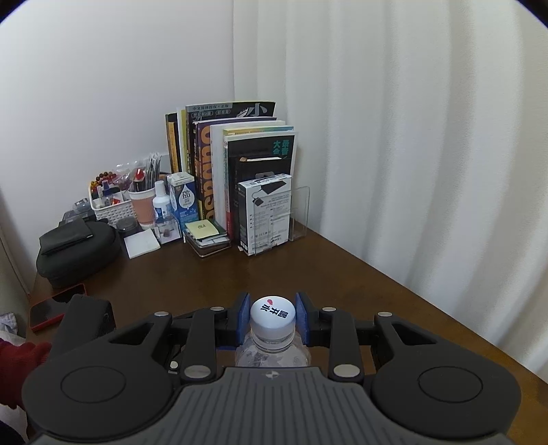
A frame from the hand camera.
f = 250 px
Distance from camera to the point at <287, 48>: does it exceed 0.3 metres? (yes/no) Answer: yes
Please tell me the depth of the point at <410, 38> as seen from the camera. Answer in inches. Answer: 10.9 inches
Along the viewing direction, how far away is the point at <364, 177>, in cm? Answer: 47.2 centimetres
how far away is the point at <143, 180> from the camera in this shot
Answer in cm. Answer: 52.4 centimetres
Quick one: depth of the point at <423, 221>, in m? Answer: 0.402 metres
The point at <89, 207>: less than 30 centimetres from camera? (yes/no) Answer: no
